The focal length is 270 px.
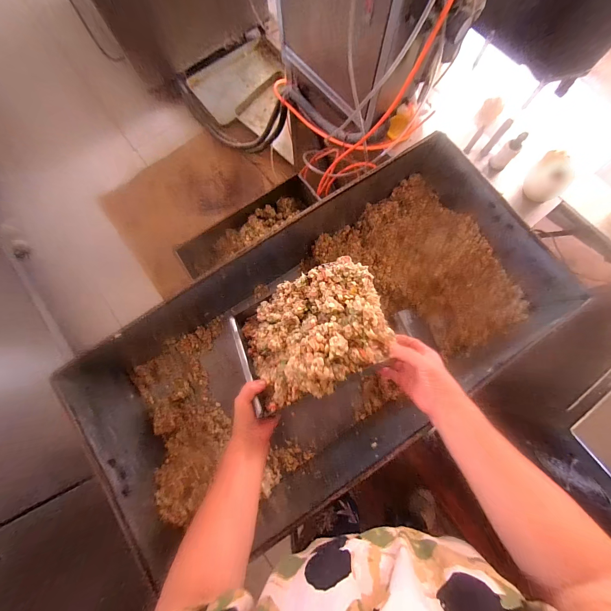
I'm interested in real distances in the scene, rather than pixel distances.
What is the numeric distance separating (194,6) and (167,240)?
142.6 centimetres

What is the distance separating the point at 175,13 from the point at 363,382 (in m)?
2.34

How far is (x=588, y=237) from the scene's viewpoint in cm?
77.2

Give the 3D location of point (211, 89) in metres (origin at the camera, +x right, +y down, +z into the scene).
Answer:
(-0.610, -1.404, 1.762)

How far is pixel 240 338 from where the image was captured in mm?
511

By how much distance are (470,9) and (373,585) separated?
3.092 feet

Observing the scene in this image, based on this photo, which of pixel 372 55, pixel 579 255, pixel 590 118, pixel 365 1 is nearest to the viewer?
pixel 365 1

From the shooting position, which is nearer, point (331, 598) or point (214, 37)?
point (331, 598)

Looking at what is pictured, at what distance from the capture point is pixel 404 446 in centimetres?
43.7

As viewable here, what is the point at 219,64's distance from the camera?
71.52 inches

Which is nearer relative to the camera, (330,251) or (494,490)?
(494,490)

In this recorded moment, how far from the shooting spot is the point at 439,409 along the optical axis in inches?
15.28

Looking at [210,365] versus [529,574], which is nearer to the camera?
[529,574]

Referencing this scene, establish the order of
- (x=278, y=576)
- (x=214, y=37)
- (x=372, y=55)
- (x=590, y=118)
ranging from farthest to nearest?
1. (x=214, y=37)
2. (x=590, y=118)
3. (x=372, y=55)
4. (x=278, y=576)

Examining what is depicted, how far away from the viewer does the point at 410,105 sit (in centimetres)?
81.1

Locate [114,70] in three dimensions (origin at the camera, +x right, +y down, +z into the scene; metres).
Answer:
(-1.160, -1.421, 1.641)

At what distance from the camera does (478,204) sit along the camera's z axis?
57.0cm

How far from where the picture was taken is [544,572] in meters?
0.28

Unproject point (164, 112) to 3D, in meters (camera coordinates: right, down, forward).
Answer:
(-0.963, -1.318, 1.844)

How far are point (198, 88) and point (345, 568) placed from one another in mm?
2361

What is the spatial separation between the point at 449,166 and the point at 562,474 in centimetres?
64.3

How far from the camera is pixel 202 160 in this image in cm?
167.4

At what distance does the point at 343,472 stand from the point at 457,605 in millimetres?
403
